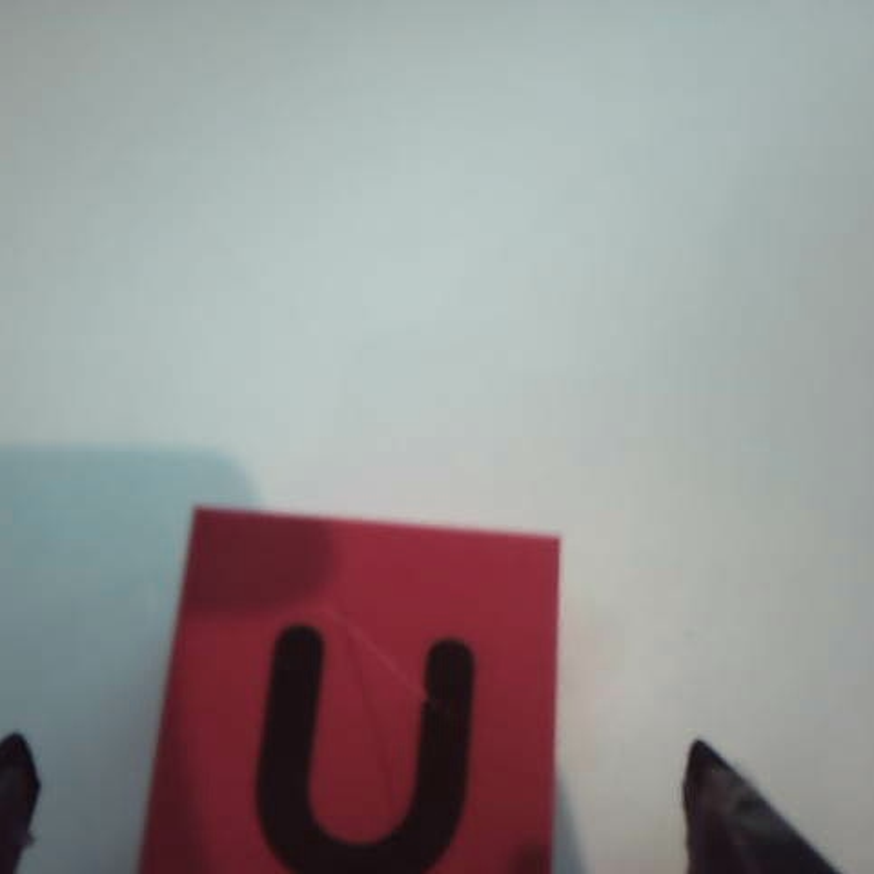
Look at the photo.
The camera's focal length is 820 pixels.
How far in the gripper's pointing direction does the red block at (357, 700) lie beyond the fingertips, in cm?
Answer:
1.1cm
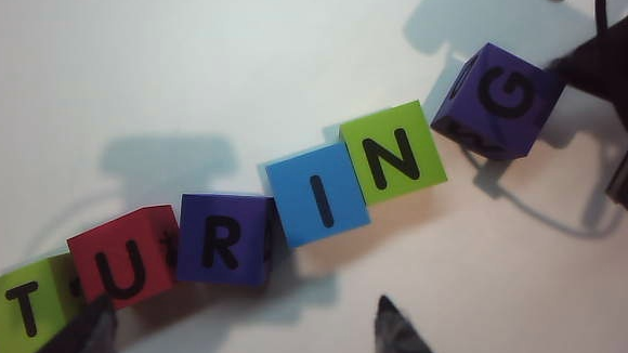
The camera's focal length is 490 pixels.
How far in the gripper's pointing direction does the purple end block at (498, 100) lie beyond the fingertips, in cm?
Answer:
19.0cm
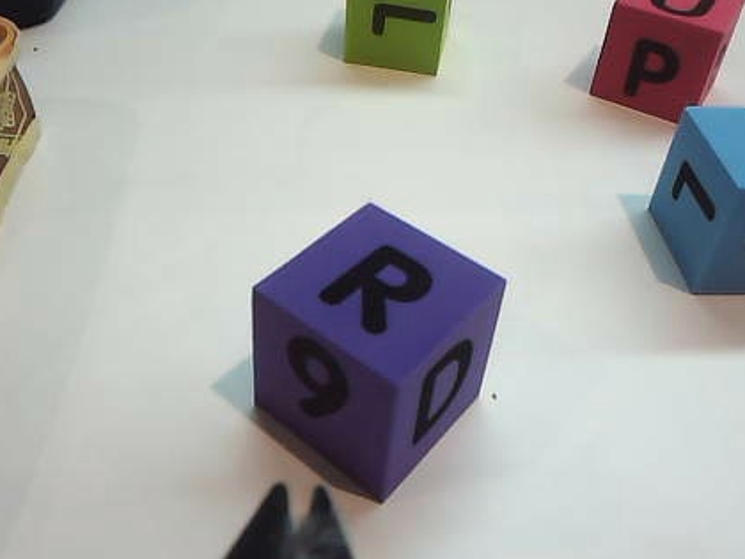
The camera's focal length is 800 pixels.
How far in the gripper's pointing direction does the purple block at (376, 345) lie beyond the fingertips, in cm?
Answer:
9.3cm
